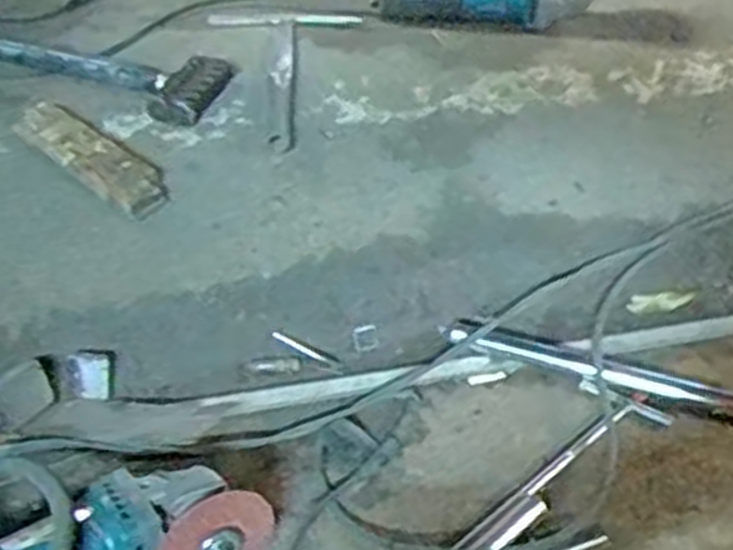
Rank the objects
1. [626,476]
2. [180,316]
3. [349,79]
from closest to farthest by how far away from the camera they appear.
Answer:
1. [626,476]
2. [180,316]
3. [349,79]

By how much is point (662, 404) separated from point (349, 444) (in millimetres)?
245

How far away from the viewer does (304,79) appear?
1.023 meters

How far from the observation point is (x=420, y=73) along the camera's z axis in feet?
3.409

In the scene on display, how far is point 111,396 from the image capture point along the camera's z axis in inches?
30.80

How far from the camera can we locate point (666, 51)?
106.7 cm

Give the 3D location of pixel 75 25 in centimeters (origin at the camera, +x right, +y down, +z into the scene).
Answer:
(-33.6, -28.8, 114.7)

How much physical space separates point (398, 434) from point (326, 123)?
36.3 centimetres

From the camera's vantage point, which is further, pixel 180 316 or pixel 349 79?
pixel 349 79

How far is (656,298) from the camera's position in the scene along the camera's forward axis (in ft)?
2.758

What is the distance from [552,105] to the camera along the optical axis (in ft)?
3.286

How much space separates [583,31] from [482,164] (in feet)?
0.906

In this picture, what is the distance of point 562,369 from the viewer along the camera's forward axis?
0.785 meters

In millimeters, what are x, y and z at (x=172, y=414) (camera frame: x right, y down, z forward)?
(-147, 106, 750)

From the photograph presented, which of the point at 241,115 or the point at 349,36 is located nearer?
the point at 241,115

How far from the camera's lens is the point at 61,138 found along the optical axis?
93.0cm

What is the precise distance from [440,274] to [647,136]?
272mm

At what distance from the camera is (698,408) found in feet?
2.484

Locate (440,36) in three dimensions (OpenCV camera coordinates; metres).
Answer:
(0.082, -0.266, 1.097)

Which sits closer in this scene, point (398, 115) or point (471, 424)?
point (471, 424)

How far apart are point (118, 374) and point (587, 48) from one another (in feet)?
2.027

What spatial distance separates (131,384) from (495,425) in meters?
0.289

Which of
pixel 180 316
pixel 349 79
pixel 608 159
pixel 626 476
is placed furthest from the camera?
pixel 349 79
